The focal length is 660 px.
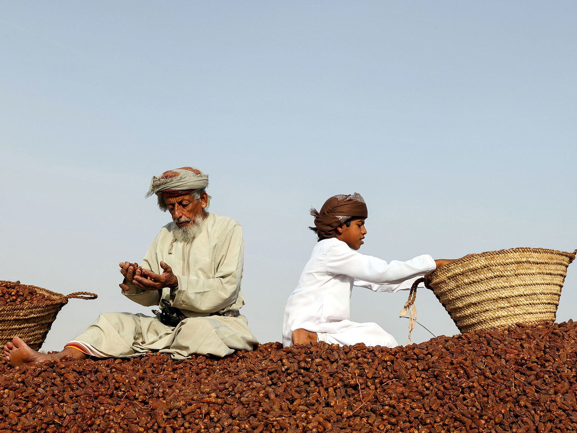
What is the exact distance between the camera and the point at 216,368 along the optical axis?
4.90 meters

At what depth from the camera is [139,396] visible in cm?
447

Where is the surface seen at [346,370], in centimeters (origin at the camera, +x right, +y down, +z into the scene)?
(40, 105, 449)

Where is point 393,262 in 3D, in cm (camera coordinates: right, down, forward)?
(79, 34, 495)

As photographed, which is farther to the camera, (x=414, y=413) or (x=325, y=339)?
(x=325, y=339)

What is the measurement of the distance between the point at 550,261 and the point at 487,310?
640 mm

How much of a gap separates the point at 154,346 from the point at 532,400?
283 centimetres

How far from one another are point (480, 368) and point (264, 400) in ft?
4.90

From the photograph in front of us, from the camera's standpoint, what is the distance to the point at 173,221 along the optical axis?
5768 mm

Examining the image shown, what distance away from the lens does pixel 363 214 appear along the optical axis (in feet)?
16.9

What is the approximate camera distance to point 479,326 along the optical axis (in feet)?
16.7

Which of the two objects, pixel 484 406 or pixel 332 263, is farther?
pixel 332 263

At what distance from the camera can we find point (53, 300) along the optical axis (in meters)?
6.22

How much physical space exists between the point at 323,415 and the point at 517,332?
172 cm

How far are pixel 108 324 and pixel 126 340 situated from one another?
7.7 inches

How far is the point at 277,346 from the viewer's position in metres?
5.39

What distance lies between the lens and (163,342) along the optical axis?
17.2ft

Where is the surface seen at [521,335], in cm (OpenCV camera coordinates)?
(173, 88, 481)

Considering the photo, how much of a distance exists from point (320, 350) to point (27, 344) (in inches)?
116

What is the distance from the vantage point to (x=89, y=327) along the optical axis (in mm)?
5358

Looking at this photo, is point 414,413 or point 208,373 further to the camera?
point 208,373
